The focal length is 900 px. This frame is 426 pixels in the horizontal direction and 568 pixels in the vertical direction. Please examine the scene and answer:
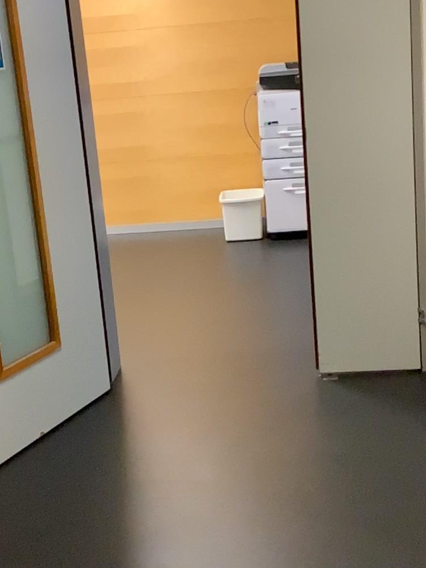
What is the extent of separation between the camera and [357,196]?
3.68m

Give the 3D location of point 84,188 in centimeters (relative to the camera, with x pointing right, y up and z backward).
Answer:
(-54, 40, -380)

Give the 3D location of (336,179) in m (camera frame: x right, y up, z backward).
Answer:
(0.50, 0.42, -3.67)

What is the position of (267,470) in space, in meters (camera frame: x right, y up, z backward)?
(0.19, -0.62, -3.07)

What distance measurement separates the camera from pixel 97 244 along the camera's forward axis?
3889 mm

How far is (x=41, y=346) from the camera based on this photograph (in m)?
3.53

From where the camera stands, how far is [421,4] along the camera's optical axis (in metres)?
3.47

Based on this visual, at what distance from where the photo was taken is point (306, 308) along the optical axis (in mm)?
4702

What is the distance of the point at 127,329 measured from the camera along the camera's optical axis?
186 inches

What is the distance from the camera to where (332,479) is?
2.96 m

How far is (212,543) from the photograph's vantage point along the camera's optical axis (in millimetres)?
2643

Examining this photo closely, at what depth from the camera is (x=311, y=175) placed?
12.2 ft
